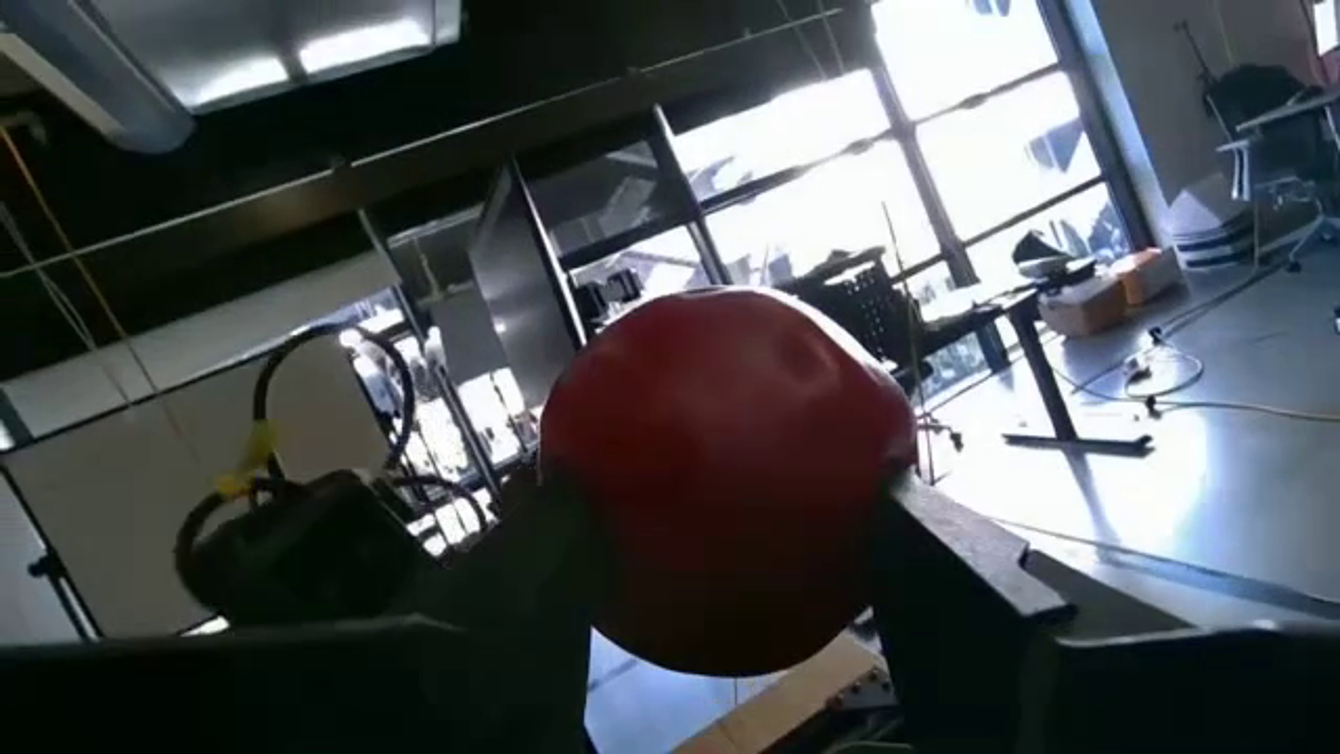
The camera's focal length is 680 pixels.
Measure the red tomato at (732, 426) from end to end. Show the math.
Physical size ≈ 5.9 cm
Edge pixels: (652, 660), (778, 293)
Size in pixels = sqrt((778 - 652)^2 + (660 - 293)^2) = 388 px
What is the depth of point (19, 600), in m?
2.314
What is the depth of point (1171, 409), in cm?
286.6
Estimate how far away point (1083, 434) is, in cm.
299.4
